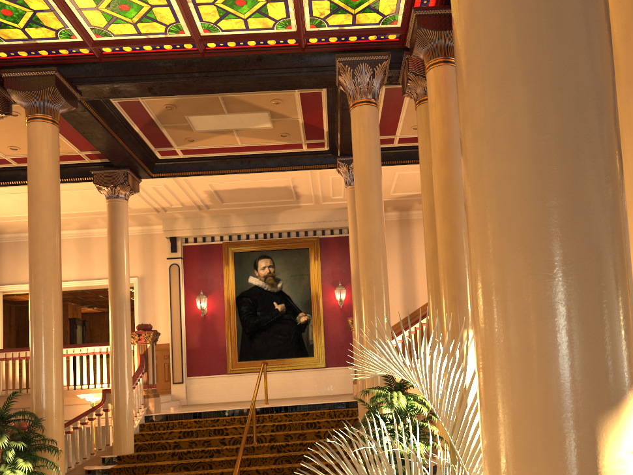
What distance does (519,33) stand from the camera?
4.07ft

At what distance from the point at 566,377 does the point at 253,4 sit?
6.53 m

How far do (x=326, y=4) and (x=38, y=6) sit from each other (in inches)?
121

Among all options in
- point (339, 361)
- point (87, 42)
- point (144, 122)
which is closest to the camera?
point (87, 42)

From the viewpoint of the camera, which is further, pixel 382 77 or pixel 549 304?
pixel 382 77

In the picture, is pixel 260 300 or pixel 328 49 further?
pixel 260 300

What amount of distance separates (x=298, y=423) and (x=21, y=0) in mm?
7186

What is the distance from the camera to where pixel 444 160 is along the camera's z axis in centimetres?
622

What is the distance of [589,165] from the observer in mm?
1153

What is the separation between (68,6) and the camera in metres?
6.78

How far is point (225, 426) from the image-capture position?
10266mm

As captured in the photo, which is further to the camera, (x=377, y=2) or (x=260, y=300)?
(x=260, y=300)

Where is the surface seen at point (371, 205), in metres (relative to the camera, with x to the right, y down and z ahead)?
(0.66, -0.37, 6.98)

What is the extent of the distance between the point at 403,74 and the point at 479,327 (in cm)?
675

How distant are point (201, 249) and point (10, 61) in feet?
26.3

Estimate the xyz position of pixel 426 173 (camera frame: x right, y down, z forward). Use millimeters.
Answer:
(1347, -767, 7099)

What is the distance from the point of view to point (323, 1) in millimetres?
6811

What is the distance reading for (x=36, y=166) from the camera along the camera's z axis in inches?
286

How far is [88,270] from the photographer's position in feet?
51.1

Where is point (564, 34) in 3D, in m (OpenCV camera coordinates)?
(0.51, -0.41, 1.22)

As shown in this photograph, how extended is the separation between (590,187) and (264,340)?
1393 centimetres

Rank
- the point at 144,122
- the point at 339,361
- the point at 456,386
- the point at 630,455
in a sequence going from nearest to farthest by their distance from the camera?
the point at 630,455, the point at 456,386, the point at 144,122, the point at 339,361

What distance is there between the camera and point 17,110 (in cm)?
903
